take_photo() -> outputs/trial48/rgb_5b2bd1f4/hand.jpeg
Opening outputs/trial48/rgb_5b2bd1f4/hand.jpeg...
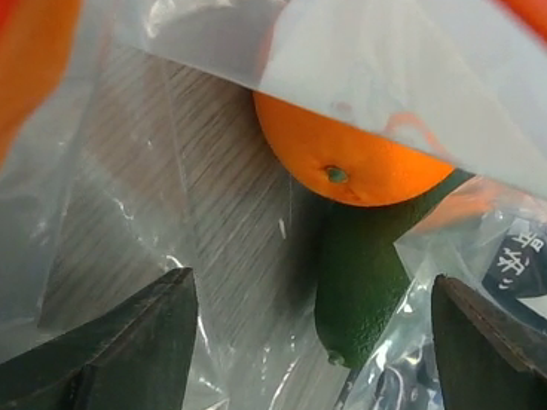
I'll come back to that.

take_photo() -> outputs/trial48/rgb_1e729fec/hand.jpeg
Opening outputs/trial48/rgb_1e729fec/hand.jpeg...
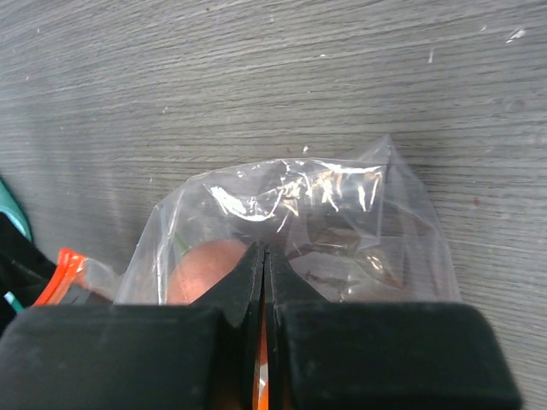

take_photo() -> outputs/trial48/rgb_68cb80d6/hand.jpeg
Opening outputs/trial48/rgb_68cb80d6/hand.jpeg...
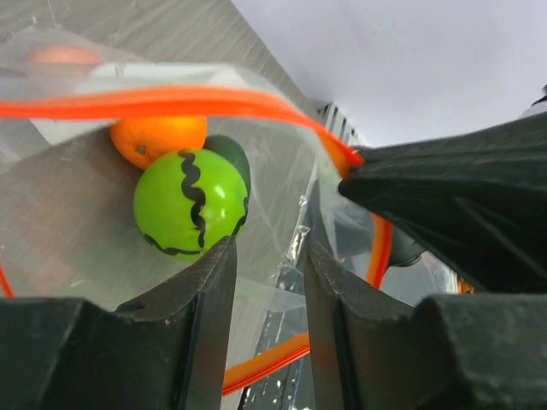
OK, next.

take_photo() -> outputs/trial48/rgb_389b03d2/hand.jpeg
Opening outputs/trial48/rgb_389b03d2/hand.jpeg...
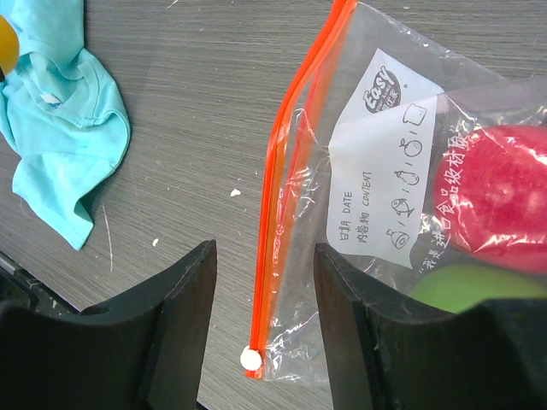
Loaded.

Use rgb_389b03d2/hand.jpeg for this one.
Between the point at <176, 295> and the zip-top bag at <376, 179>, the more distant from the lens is the zip-top bag at <376, 179>.
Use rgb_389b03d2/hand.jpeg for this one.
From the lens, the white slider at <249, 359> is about 0.240 m away.
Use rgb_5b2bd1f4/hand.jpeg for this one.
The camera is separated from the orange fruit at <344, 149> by 0.175 m.
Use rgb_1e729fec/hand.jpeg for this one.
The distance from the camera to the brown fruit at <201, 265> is 0.159 m.
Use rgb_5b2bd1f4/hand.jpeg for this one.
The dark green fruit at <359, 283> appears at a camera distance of 0.215 m.
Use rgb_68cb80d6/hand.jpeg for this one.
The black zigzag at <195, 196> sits 0.227 m from the camera.
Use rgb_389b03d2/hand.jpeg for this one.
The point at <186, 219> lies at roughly 0.332 m from the camera.
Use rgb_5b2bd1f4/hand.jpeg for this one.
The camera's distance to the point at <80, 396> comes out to 0.081 m.
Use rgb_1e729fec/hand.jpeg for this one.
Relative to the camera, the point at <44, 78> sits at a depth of 0.257 m.
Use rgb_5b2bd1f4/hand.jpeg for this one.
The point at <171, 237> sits 0.173 m from the camera.
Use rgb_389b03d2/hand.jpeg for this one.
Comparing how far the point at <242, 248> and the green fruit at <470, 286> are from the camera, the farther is the point at <242, 248>.
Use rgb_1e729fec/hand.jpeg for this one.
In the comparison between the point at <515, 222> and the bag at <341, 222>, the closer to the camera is the point at <515, 222>.
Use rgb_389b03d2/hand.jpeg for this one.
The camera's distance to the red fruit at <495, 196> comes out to 0.155 m.
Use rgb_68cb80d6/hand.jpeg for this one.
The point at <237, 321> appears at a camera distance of 0.328 m.
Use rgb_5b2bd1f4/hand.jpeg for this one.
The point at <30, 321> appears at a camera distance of 0.135 m.
